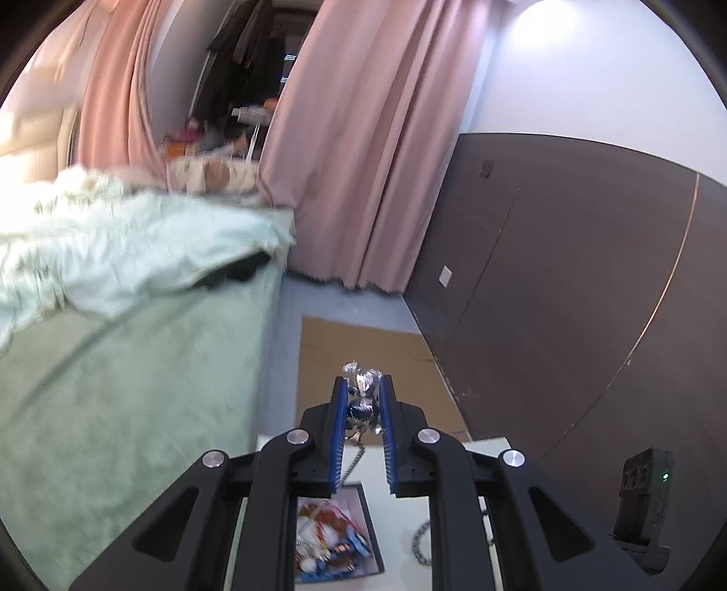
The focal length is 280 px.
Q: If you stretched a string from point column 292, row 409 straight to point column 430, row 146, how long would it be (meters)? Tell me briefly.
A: Estimated: 1.50m.
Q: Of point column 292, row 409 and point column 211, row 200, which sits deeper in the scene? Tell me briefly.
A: Point column 211, row 200 lies farther out.
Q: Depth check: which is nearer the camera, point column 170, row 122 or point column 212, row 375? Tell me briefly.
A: Point column 212, row 375 is nearer the lens.
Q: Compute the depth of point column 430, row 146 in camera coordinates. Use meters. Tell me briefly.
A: 1.36m or so.
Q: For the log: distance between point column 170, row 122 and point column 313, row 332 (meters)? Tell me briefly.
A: approx 2.00m
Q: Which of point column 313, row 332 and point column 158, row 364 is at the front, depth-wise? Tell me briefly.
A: That would be point column 158, row 364.
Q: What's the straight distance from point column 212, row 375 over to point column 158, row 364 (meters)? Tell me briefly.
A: ~0.11m
